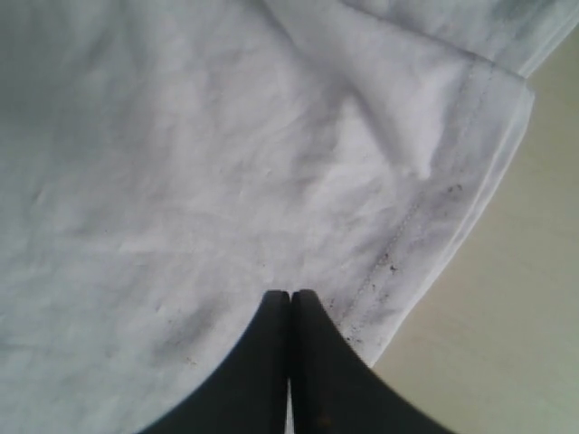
> Find the distance between the shirt at (x=181, y=164) and the camera.
(1) 50cm
(2) 31cm
(3) 20cm
(4) 80cm
(3) 20cm
> How far back from the lens is the point at (x=346, y=269)?
(1) 11cm
(2) 19cm
(2) 19cm
> What's the distance from my viewpoint to the point at (x=104, y=23)?
(1) 20cm
(2) 34cm
(3) 11cm
(4) 57cm
(1) 20cm
> what is distance of the point at (x=92, y=22) to the camera
(1) 42cm
(2) 20cm
(3) 195cm
(4) 91cm
(2) 20cm
> how far apart the shirt at (x=181, y=164) and the point at (x=92, y=22)
(1) 14cm
(2) 7cm
(2) 7cm
> Where along the depth axis is the point at (x=42, y=328), counting from the camera?
(1) 35cm
(2) 20cm
(2) 20cm
> Tell me the distance from the viewpoint to the point at (x=38, y=87).
(1) 20cm
(2) 36cm
(3) 11cm
(1) 20cm
